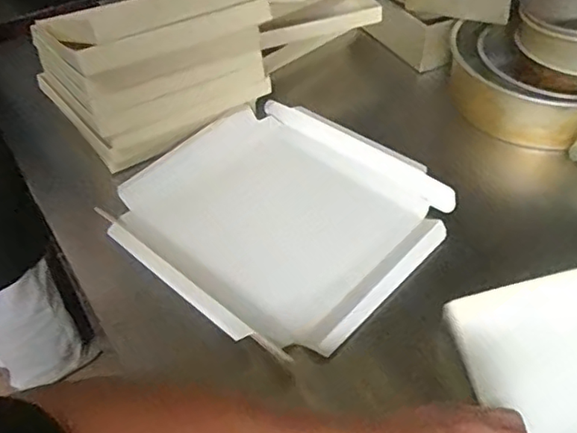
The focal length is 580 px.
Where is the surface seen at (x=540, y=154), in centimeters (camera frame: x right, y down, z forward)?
(34.1, -8.4, 78.7)

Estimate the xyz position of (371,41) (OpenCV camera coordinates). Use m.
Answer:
(0.130, -0.276, 0.914)

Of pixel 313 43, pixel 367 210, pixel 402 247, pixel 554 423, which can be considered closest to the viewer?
pixel 554 423

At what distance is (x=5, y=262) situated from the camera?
948 mm

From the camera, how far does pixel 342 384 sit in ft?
1.820

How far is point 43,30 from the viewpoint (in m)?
0.716

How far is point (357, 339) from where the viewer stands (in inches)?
22.82

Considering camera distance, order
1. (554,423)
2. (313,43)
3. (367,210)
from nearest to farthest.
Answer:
(554,423) → (367,210) → (313,43)

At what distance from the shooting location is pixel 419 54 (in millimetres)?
878

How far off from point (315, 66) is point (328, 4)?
0.109m

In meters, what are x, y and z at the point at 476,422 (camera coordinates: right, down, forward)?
(0.137, 0.151, 0.422)

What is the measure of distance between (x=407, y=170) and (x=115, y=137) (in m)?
0.354

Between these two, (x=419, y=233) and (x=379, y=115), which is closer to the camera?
(x=419, y=233)

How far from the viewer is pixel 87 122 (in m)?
0.674

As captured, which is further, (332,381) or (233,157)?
(233,157)

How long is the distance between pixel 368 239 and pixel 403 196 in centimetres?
7.1

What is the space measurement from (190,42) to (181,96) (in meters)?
0.080

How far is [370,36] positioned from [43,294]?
0.770 m

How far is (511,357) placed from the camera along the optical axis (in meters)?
0.535

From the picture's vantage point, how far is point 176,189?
717 mm

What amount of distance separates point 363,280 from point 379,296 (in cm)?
2.6

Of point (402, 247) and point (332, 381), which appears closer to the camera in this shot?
point (332, 381)

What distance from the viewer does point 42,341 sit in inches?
46.80
